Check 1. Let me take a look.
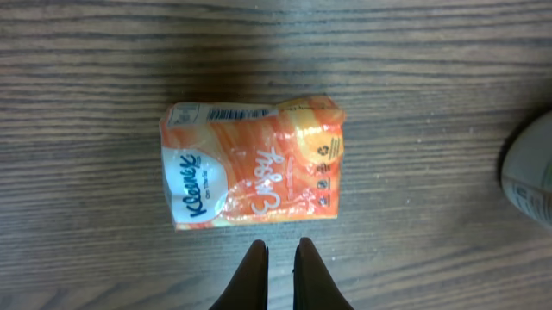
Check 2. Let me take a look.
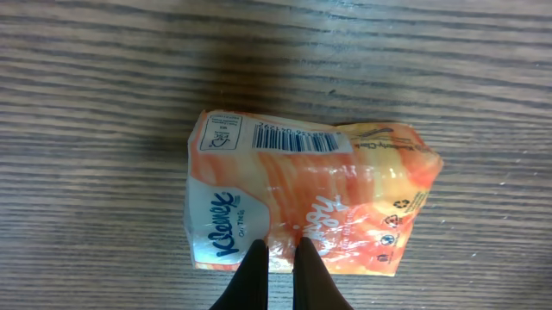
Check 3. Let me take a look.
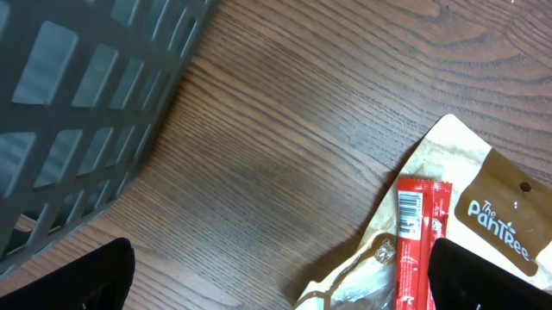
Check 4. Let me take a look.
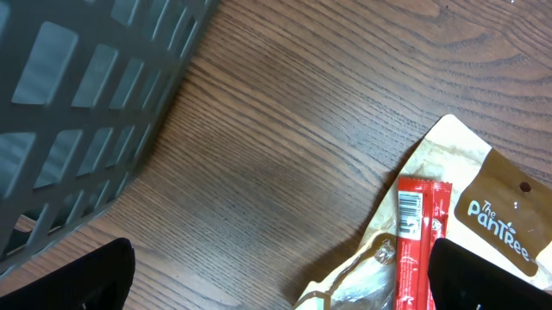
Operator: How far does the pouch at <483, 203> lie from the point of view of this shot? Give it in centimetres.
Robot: Roughly 19.8cm from the viewpoint.
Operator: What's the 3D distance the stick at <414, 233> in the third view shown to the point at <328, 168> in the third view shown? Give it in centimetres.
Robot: That's roughly 7.6cm.
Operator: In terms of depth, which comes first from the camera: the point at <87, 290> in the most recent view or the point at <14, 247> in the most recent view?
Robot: That would be the point at <87, 290> in the most recent view.
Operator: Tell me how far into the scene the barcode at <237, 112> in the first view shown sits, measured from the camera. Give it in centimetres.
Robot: The barcode at <237, 112> in the first view shown sits about 11.2cm away.
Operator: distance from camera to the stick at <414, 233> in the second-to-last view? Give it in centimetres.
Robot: 19.5cm.
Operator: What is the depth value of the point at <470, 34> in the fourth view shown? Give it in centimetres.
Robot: Depth: 20.7cm.
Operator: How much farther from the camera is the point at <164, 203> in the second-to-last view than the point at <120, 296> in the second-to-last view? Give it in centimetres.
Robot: Approximately 15.2cm.
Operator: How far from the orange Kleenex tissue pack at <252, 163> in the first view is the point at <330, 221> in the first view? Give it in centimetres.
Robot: Roughly 7.5cm in a straight line.
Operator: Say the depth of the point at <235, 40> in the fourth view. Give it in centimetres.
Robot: Looks like 22.0cm.
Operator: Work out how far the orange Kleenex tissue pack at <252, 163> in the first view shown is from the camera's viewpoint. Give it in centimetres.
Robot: 10.9cm.
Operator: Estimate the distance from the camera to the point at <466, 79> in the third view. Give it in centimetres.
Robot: I'd estimate 21.1cm.
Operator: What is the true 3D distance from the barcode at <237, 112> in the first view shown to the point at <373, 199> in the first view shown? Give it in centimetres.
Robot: Close to 9.4cm.
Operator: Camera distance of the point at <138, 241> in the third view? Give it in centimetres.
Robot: That's 24.4cm.
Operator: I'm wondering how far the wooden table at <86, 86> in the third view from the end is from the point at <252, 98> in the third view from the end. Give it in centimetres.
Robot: Just about 6.0cm.
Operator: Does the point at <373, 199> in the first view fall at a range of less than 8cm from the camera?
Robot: no
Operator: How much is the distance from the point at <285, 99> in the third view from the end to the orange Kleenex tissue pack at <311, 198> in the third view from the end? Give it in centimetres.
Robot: I'd say 4.0cm.
